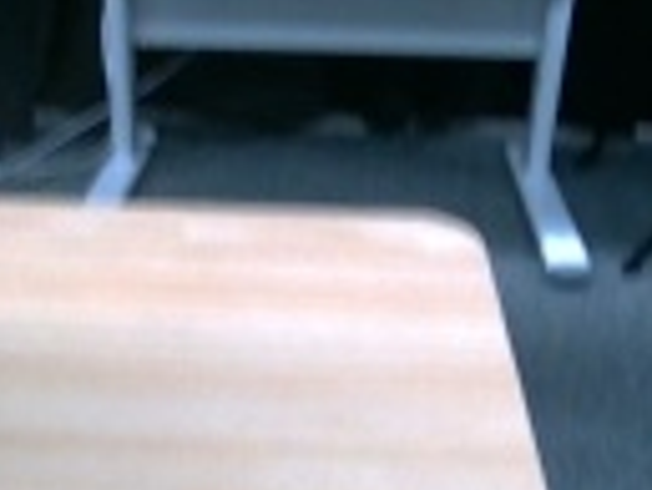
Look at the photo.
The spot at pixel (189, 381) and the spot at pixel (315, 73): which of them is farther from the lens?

spot at pixel (315, 73)

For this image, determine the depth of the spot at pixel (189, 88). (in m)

2.18

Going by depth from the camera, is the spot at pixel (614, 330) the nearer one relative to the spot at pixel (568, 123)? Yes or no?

yes

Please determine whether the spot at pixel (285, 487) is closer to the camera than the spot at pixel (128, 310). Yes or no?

yes

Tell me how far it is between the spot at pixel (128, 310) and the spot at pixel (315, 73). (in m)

1.90

